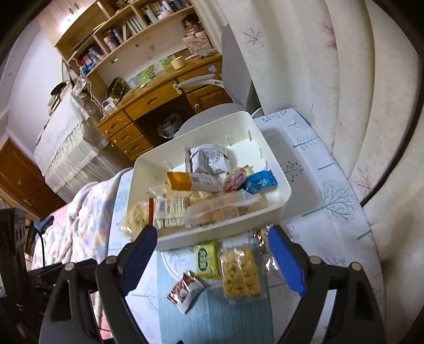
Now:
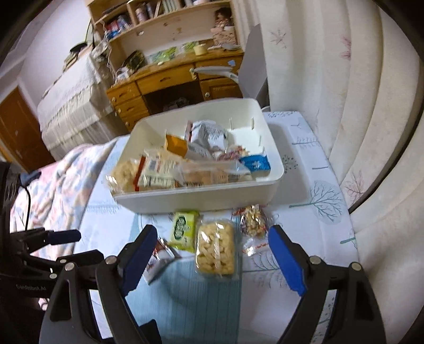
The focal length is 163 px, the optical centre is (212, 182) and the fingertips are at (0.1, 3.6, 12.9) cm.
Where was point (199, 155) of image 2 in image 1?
[205, 184]
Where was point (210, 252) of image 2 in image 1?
[236, 278]
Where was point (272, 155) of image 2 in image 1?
[275, 169]
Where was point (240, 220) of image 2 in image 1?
[258, 242]
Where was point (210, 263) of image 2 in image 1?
[238, 287]
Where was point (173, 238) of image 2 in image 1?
[199, 270]
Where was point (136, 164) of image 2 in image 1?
[146, 207]
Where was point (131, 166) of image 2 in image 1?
[141, 211]
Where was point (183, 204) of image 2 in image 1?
[201, 238]
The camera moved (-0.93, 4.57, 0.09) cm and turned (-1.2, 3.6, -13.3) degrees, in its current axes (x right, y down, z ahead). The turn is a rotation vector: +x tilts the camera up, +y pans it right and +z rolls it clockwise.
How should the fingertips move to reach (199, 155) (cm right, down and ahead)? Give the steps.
In image 1: (205, 184)
Lens distortion: small
Corrected for the turn = (205, 184) rotated by (1.2, -3.6, 13.3) degrees = (195, 178)
Shift in y = 178 − 155 = 23 px
Pixels from centre = 178 − 182 = -4 px
Depth = (focal length × move down − pixels from centre × move ahead) ÷ shift = (163 × 4.57 − (-4) × 0.09) ÷ 23 = (744.91 − (-0.36)) ÷ 23 = 745.27 ÷ 23 = 32.4 cm
Right of the camera = (x − centre x) × depth ÷ focal length = (199 − 212) × 32.4 ÷ 163 = -2.6 cm
Down from the camera = (y − centre y) × depth ÷ focal length = (155 − 182) × 32.4 ÷ 163 = -5.4 cm
Offset = (right, down, depth) − fingertips = (-2.6, -5.4, 32.4) − (0.1, 3.6, 12.9) = (-2.7, -9.0, 19.5) cm
Would closing now pinch that exact spot? no
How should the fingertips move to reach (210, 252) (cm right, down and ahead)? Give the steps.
In image 1: (236, 278)
Lens distortion: too large to triangulate
Depth ≈ 22.7 cm
Right of the camera ≈ -0.4 cm
Down from the camera ≈ 10.5 cm
Offset = (right, down, depth) − fingertips = (-0.4, 10.5, 22.7) − (0.1, 3.6, 12.9) = (-0.5, 6.9, 9.8) cm
Would closing now pinch that exact spot? no
